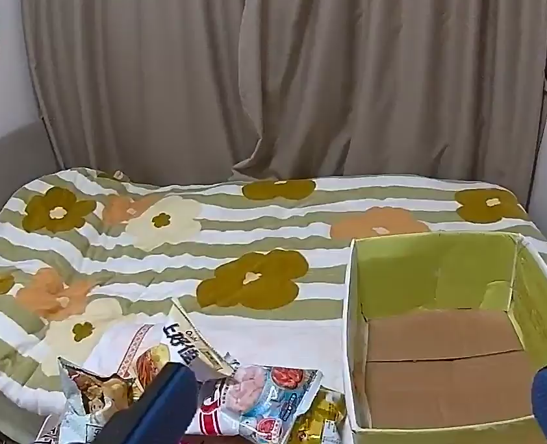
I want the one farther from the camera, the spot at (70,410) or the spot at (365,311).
The spot at (365,311)
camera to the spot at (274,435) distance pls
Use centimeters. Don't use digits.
Thirty-three centimetres
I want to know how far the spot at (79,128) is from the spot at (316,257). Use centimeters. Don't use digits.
One hundred thirty-three centimetres
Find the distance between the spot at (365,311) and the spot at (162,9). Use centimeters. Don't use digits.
One hundred forty-five centimetres
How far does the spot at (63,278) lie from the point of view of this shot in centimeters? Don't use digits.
One hundred nine centimetres
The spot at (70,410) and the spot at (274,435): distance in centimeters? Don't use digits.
Twenty-three centimetres
